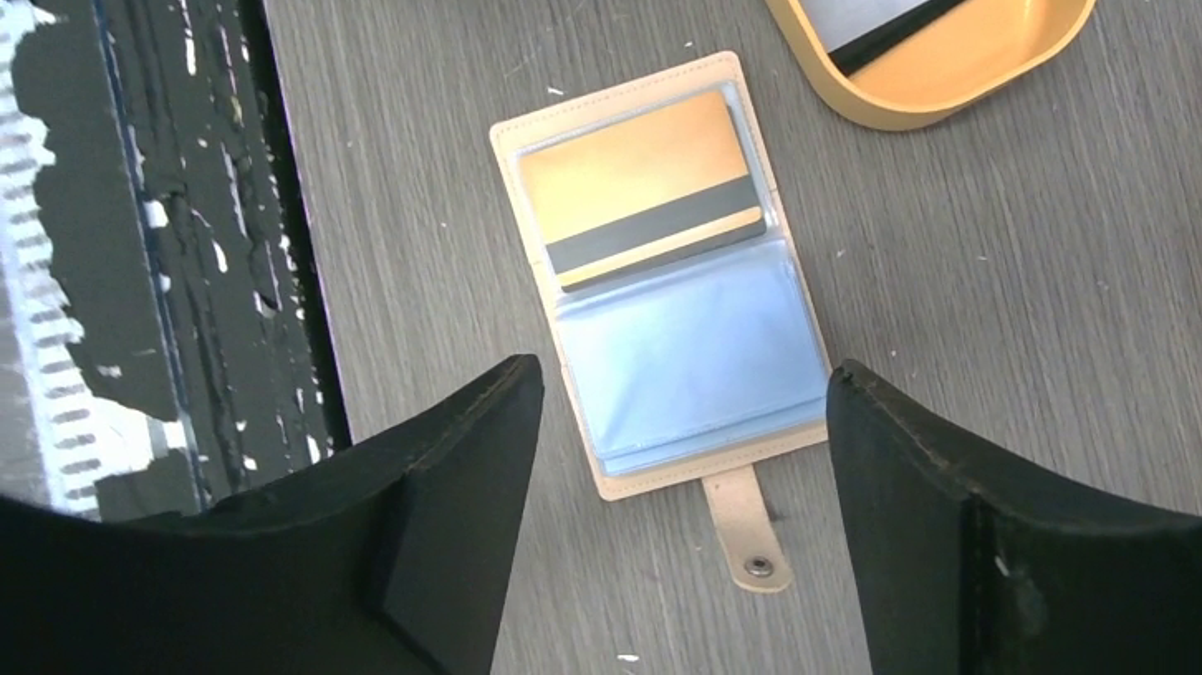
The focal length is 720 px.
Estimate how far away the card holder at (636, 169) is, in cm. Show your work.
Actual span ≈ 19.7 cm
Edges: (611, 87), (762, 591)
Span in pixels = √((762 − 611)² + (591 − 87)²) = 526 px
Depth = focal length × actual span / span in pixels = 720 × 19.7 / 526 = 27.0 cm
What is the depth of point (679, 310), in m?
0.280
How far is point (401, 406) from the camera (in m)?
0.296
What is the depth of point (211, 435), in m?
0.300
